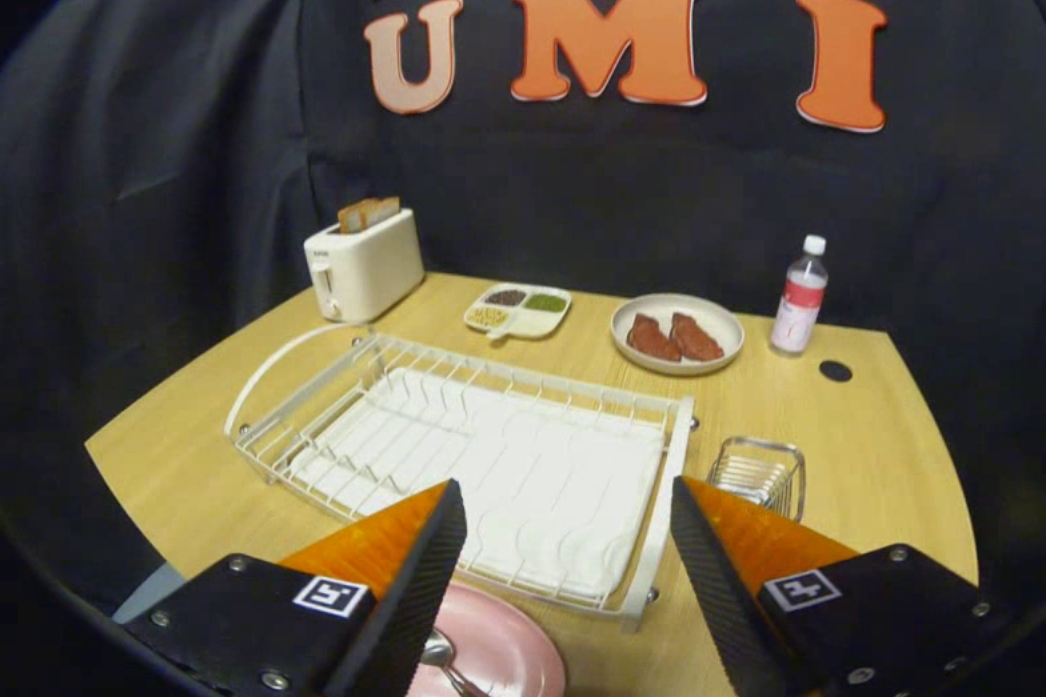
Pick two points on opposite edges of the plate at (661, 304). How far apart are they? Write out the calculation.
Actual size ≈ 19.6 cm
Edges: (613, 334), (743, 334)
Size in the image = 743 - 613 = 130 px
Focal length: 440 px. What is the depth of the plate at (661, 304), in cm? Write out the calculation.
Depth = focal length · actual size / size in the image = 440 · 19.6 / 130 = 66.3 cm
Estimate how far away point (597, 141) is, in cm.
70.9
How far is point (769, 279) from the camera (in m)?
0.712
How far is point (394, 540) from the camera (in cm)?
9.5
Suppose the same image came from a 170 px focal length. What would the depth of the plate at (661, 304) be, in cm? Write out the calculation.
Depth = focal length · actual size / size in the image = 170 · 19.6 / 130 = 25.6 cm
